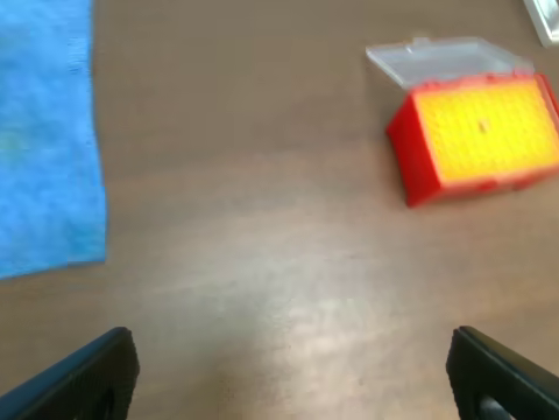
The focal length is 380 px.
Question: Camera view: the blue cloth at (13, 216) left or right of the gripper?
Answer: Left

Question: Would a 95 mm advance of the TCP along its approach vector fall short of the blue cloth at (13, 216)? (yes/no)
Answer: Yes

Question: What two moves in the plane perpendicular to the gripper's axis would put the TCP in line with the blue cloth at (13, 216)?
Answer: 221 mm left, 60 mm down

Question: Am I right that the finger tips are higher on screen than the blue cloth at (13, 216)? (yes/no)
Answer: No

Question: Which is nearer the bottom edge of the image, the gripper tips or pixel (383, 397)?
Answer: Pixel (383, 397)

